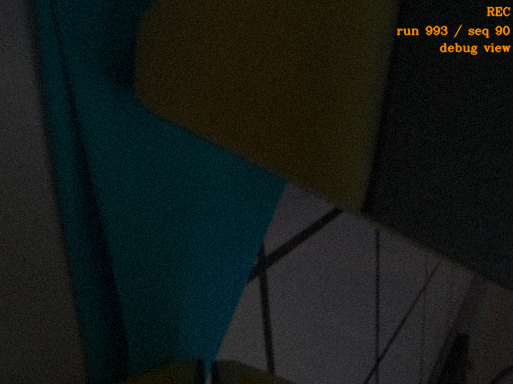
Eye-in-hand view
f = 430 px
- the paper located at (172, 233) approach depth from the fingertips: 0.011 metres
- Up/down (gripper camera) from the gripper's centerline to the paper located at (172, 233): up
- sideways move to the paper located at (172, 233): left by 0.008 metres
